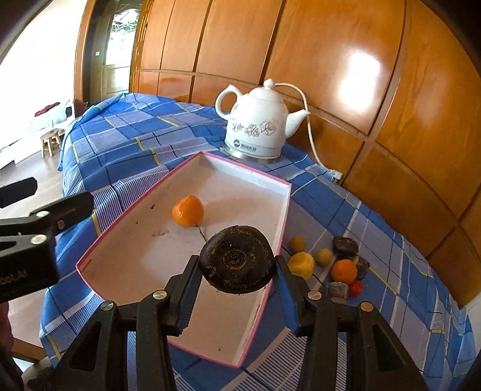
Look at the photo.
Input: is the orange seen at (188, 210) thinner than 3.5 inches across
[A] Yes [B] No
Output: [A]
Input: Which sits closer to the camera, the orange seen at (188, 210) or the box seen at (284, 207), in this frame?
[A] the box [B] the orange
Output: [B]
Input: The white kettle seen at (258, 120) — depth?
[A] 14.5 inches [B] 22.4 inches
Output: [A]
